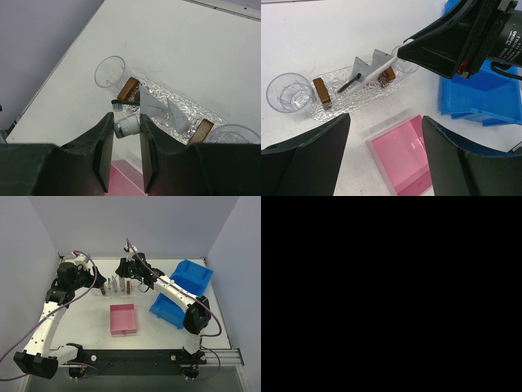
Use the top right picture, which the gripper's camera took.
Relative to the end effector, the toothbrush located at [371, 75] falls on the left.
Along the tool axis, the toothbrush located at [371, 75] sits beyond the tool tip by 120 millimetres.
